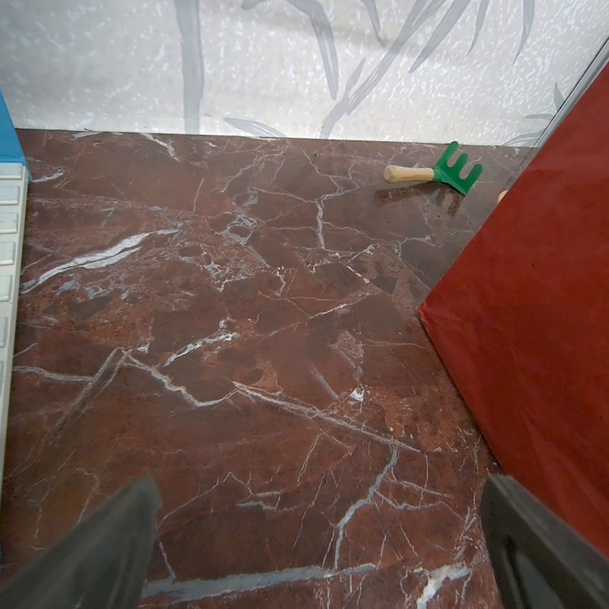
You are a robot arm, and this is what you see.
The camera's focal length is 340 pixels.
depth of the green toy rake near (396, 174) Its depth is about 45.4 cm.
Compute the lateral displacement of the green toy rake near (396, 174) from the center of the fingertips. I'd say 10.4 cm to the right.
